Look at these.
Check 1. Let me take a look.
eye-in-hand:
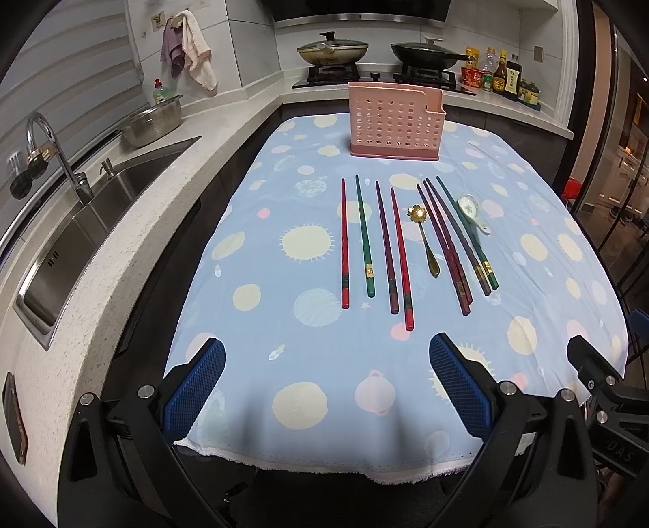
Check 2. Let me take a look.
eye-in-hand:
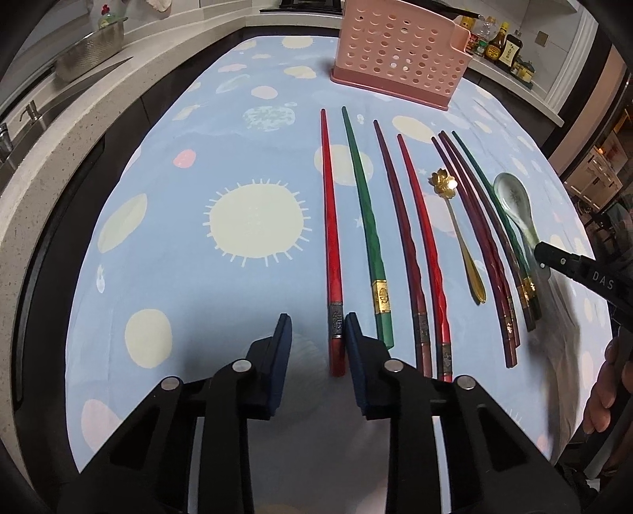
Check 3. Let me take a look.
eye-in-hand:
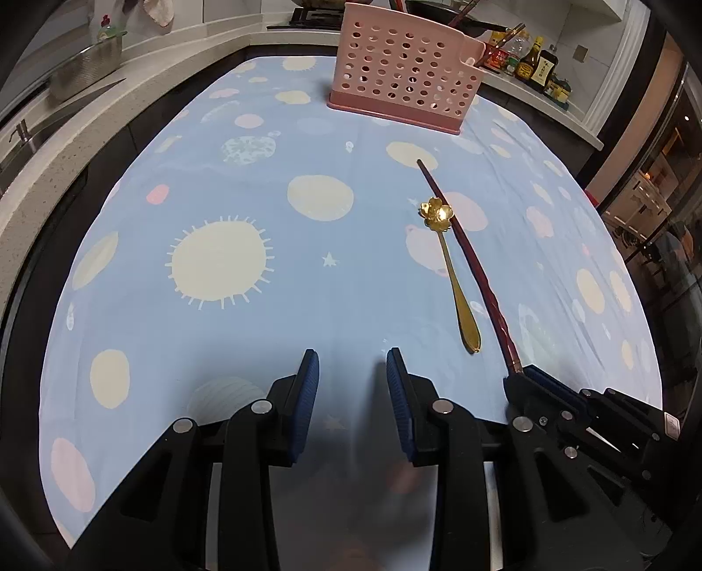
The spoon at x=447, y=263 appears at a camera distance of 7.1 inches.
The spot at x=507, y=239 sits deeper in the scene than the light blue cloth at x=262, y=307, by 2.6 inches.
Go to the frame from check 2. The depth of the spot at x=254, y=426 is 3.8 inches.
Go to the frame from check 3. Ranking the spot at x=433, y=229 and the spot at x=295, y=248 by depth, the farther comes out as the spot at x=433, y=229.
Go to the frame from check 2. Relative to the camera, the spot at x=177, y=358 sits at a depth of 4.2 inches.
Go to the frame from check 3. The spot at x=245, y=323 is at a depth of 5.3 inches.
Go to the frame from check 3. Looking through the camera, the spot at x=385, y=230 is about 7.2 inches away.
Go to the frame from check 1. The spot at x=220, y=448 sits 6.3 inches from the camera.
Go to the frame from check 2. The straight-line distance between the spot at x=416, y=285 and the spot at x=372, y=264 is 1.2 inches.
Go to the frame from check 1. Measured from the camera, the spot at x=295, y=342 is 9.1 inches away.
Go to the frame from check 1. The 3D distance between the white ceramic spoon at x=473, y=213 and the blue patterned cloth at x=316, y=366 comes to 12.1 inches.
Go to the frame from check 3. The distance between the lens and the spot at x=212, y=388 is 4.5 inches.
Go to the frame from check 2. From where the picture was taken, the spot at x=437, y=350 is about 4.9 inches away.
